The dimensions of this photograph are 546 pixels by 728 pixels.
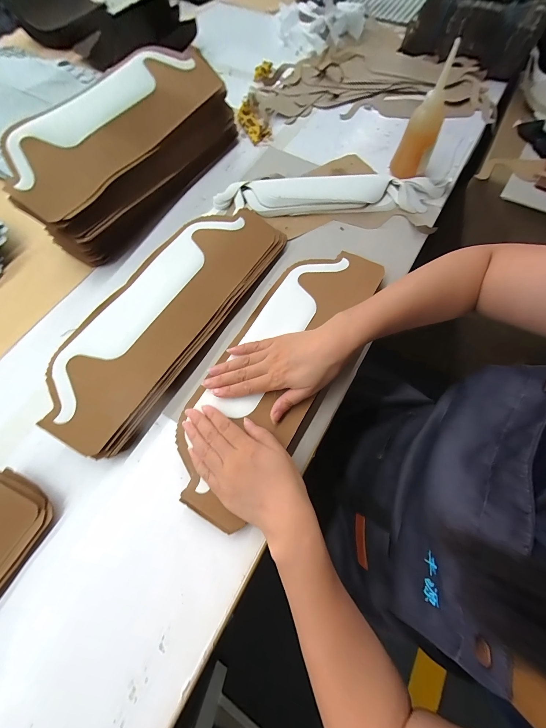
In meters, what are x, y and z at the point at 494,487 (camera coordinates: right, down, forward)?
(0.182, 0.101, 0.224)

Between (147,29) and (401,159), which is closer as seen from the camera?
(401,159)

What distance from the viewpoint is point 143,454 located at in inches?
13.77

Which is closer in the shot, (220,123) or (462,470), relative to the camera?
(462,470)

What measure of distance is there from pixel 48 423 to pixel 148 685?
0.287 meters

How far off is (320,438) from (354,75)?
31.69 inches

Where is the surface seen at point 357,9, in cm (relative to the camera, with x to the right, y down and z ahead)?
(21.0, -88.1, 67.8)

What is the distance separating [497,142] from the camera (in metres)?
0.607

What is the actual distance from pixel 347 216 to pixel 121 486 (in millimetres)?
553

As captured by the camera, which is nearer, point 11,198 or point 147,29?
point 11,198

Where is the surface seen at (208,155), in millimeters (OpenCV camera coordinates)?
(-125, -406, 533)

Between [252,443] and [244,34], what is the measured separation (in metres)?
1.087

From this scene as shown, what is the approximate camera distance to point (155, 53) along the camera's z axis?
1.493 feet

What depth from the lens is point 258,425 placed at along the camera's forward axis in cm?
33.3

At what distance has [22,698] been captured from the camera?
26.1cm

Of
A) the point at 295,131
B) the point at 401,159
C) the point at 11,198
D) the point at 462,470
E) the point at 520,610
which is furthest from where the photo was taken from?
the point at 295,131

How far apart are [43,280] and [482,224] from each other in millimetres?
871

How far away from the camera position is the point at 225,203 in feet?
1.602

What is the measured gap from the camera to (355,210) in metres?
0.492

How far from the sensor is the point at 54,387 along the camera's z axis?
1.121 feet

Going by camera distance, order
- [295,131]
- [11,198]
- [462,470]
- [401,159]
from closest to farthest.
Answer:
[462,470], [11,198], [401,159], [295,131]

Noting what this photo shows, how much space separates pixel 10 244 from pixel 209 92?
0.435m

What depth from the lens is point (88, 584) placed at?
0.299 meters
